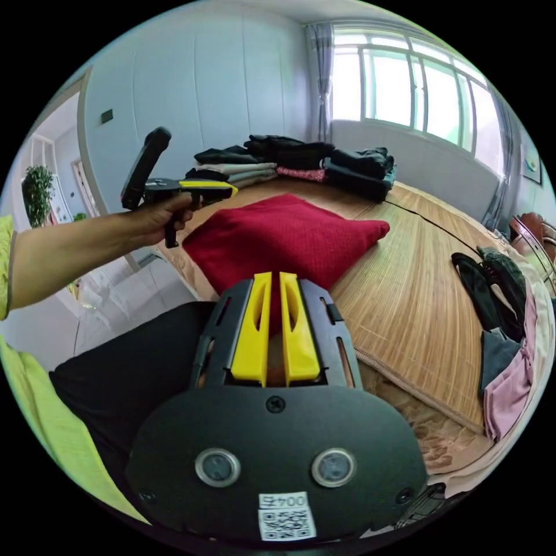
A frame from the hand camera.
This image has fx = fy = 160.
**Distance of the spot at x=349, y=195 relative to the stacks seen at x=278, y=157? Reply in plain English.**
roughly 460 millimeters

**Quick check: how far is the spot at x=178, y=171 from the spot at x=408, y=377? Reply in plain English.**
Close to 1850 millimeters.

**Please report the distance between the lens and the spot at x=346, y=310. Reply in plain English.**
The camera is 236 millimeters from the spot at x=346, y=310.

